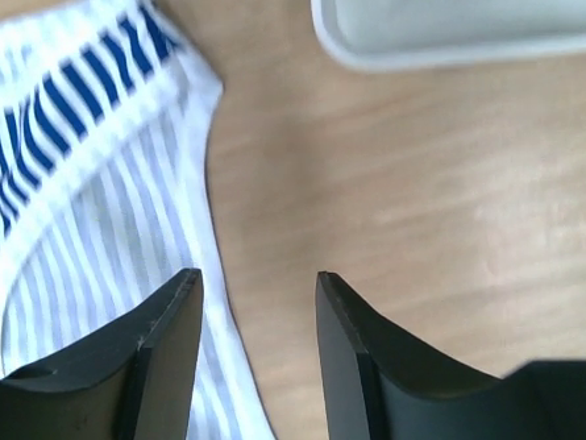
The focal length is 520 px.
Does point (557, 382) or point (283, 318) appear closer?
point (557, 382)

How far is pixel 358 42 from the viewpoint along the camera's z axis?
0.534 ft

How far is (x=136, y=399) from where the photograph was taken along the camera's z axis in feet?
0.243

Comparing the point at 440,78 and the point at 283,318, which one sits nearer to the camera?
the point at 440,78

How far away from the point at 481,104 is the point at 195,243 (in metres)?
0.119

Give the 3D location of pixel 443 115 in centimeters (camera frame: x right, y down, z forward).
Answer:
(5.4, -3.7, 18.7)

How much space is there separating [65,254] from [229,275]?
0.073 m

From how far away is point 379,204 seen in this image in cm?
19.6

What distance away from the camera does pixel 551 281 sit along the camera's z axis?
192mm

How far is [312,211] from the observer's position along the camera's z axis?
0.200 m

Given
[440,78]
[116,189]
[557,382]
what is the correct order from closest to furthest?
[557,382] < [440,78] < [116,189]

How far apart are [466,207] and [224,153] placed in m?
0.093

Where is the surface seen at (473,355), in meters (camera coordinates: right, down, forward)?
(0.069, 0.052, 0.201)

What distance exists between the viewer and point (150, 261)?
21.2 centimetres

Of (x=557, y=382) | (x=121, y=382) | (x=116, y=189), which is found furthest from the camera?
(x=116, y=189)

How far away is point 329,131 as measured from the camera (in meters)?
0.194

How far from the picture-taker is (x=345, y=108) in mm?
191

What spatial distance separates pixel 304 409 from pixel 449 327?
0.068 metres

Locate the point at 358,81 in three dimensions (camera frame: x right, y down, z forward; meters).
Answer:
(0.024, -0.051, 0.189)

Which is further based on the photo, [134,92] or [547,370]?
[134,92]

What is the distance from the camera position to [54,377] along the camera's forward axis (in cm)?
6.7

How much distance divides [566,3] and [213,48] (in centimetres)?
11.9

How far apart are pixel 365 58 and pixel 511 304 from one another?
4.39 inches
